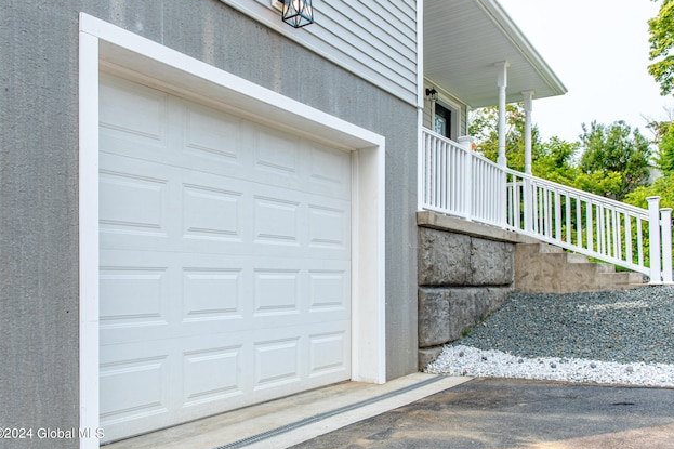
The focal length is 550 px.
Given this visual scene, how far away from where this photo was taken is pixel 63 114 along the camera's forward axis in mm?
2366

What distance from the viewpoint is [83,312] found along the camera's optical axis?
2385 millimetres

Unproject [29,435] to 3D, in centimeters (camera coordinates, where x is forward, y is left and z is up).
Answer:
(217, 122, -84)

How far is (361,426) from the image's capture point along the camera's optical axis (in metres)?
3.26

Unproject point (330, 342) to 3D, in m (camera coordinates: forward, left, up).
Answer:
(4.44, 0.05, -0.96)

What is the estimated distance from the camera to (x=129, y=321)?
291 cm

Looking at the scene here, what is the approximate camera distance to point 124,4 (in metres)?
2.65

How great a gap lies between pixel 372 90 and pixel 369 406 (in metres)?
2.56

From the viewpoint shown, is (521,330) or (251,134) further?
(521,330)

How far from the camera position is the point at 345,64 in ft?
14.1

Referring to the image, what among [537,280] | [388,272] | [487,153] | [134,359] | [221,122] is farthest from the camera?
[487,153]

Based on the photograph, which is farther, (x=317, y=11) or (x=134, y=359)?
(x=317, y=11)

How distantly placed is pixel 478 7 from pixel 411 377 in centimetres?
453

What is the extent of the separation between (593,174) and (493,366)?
1612 centimetres

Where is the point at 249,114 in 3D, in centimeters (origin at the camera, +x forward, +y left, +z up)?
(370, 59, 75)

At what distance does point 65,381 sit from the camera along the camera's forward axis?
7.56 feet

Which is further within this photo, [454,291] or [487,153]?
[487,153]

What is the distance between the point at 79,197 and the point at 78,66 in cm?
58

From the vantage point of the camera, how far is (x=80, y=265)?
7.84ft

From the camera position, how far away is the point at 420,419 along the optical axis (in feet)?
11.2

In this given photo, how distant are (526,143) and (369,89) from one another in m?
5.39

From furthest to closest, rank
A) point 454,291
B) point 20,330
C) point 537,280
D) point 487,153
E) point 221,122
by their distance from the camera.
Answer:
point 487,153, point 537,280, point 454,291, point 221,122, point 20,330

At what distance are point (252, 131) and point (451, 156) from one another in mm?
2990
